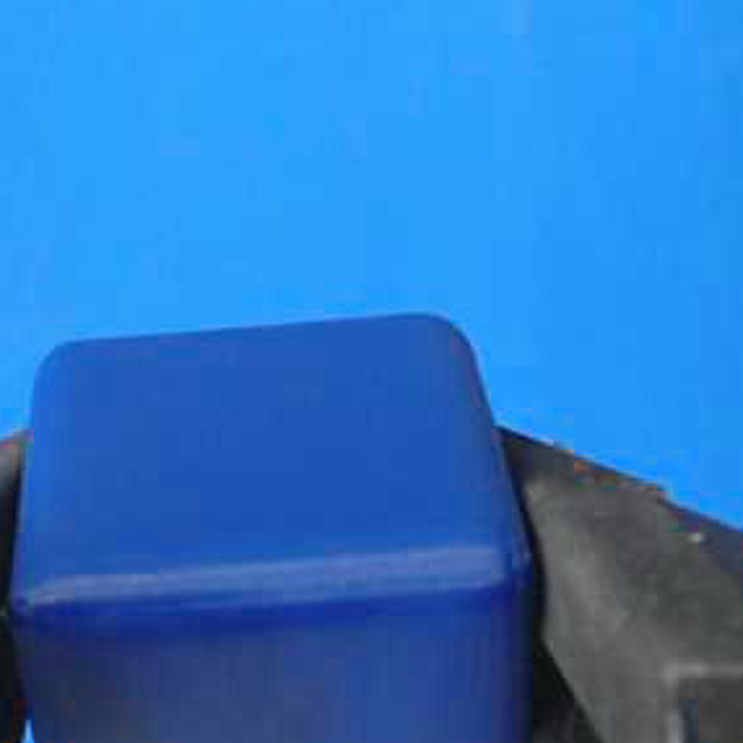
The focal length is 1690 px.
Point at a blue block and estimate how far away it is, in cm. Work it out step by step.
Location: (274, 567)
Opposite edges: (18, 640), (528, 599)
Span in pixels = √((528 - 18)² + (640 - 599)²) = 512 px
True span ≈ 3.5 cm
Distance from the camera = focal length · true span / span in pixels = 1690 · 3.5 / 512 = 11.6 cm
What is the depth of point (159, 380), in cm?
13.3
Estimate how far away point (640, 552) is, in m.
0.110
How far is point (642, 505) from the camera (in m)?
0.121
